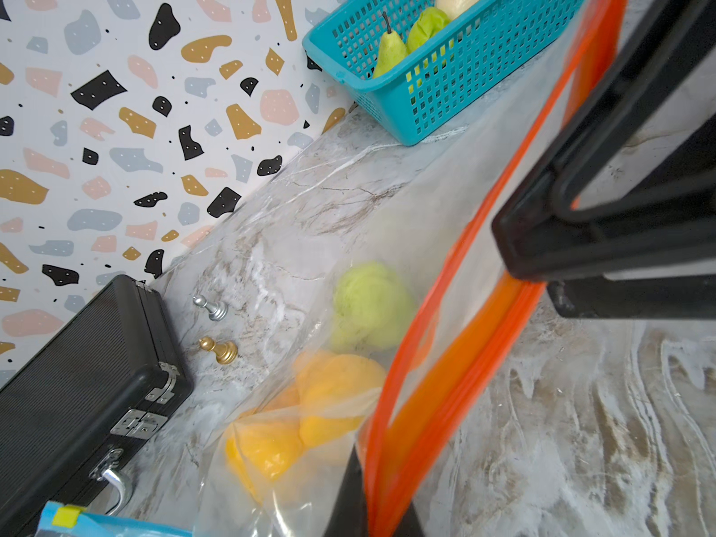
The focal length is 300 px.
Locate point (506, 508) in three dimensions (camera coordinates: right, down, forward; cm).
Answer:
(9.4, 14.1, 17.9)

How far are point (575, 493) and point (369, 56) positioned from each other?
0.57 meters

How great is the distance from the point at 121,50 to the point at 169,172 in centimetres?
14.0

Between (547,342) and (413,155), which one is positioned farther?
(413,155)

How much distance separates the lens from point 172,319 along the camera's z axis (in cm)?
42.8

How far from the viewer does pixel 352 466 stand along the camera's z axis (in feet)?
0.26

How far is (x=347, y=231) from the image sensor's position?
37.1 centimetres

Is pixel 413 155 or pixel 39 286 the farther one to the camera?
pixel 39 286

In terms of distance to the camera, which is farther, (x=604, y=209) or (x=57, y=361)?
(x=57, y=361)

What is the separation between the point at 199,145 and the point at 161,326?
0.26 metres

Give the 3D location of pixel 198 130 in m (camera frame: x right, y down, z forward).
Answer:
(-0.233, -0.190, 0.468)

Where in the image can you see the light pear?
[370, 306]

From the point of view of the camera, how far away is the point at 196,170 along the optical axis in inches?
19.29

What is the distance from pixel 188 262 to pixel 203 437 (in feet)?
0.88

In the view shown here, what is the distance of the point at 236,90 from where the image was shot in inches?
18.46

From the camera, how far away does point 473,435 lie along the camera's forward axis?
0.21 m

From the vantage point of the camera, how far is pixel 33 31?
0.36 metres

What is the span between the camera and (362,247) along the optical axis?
0.34 metres
